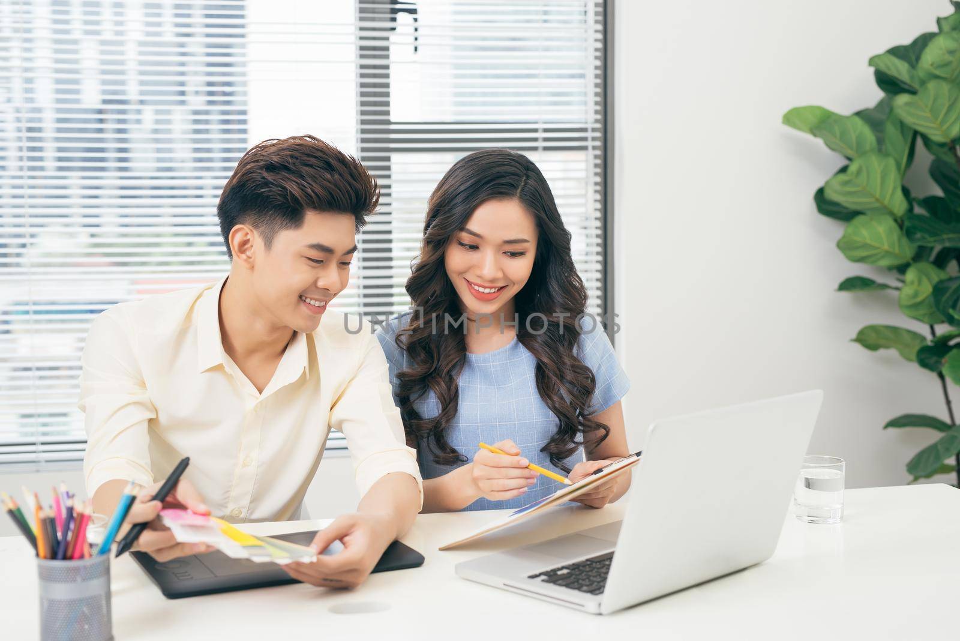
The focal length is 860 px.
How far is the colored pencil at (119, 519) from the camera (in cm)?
93.2
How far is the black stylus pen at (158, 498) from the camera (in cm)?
102.0
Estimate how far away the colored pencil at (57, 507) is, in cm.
90.9
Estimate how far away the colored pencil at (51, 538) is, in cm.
89.4
